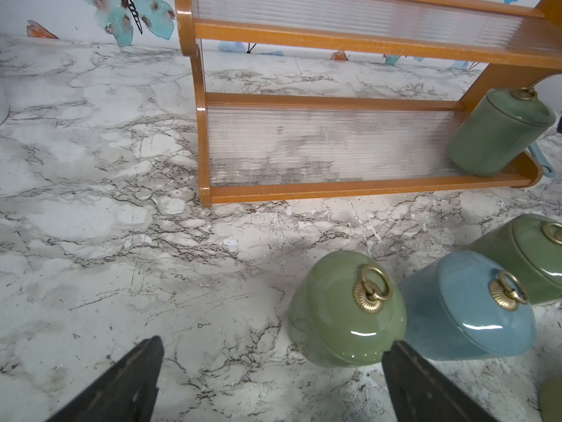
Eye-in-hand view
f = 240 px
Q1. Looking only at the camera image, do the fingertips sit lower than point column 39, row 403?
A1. No.

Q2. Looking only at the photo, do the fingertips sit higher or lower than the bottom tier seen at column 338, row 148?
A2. The fingertips are lower in the photo.

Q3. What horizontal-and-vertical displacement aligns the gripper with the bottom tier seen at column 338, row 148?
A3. Move 0.103 meters to the right and 0.009 meters up to align with the bottom tier seen at column 338, row 148.

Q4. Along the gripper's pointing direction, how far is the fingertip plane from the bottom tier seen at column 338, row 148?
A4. 0.304 meters from the fingertips.

